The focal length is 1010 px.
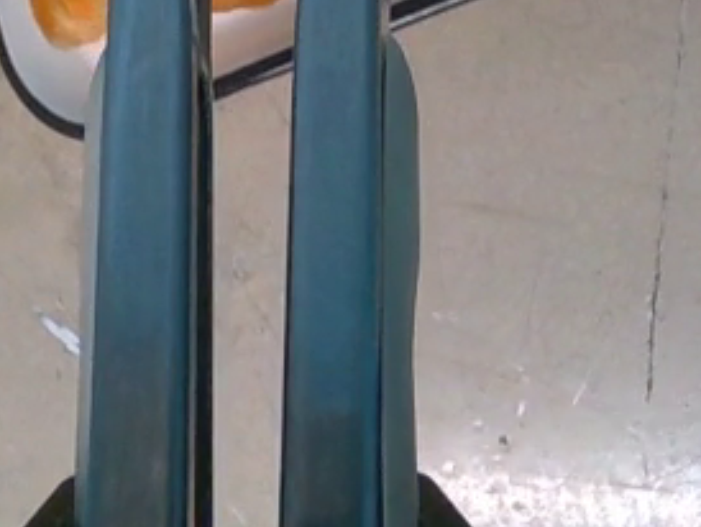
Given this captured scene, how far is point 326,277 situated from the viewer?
0.081 m

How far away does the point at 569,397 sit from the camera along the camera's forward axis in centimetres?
27.0

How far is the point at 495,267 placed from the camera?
272 millimetres

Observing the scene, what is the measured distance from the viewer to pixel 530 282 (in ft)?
0.881

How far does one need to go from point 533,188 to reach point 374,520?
0.633 ft

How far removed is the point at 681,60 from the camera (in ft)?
0.779

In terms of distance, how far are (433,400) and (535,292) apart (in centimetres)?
4.6

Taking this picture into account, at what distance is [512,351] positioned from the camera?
0.904 feet

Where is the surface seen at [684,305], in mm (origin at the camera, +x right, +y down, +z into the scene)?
(79, 9, 250)

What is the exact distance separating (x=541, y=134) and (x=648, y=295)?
47mm

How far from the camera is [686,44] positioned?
236 millimetres

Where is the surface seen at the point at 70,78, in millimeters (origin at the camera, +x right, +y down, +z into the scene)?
(-91, -60, 316)

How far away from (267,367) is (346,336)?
241mm

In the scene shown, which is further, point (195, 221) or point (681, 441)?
point (681, 441)

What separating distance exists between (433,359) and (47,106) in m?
0.147

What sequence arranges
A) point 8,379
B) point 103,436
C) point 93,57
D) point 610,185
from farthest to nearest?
1. point 8,379
2. point 93,57
3. point 610,185
4. point 103,436

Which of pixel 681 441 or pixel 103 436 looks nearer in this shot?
pixel 103 436

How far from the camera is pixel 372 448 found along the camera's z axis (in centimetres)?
7.9

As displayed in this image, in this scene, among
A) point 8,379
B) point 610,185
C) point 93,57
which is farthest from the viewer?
point 8,379

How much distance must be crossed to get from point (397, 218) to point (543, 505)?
21.5 cm

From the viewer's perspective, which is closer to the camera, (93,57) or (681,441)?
(681,441)

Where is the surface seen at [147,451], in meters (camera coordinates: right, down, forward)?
(-0.016, 0.014, 0.077)

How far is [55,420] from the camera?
376 mm
